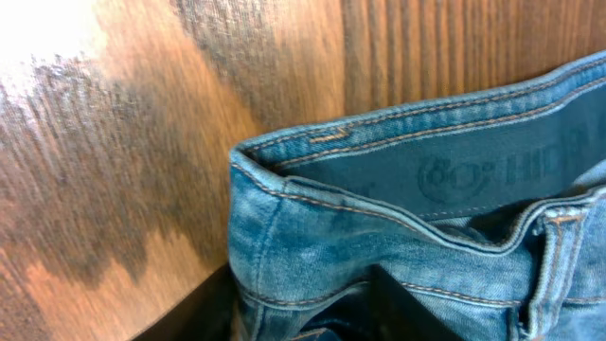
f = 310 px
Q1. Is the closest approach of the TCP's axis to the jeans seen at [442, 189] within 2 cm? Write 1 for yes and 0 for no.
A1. 0

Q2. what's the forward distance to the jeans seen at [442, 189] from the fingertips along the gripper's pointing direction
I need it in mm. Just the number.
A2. 14

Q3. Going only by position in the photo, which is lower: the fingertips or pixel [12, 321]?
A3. pixel [12, 321]

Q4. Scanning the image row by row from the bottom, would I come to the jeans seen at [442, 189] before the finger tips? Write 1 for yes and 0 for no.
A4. 0

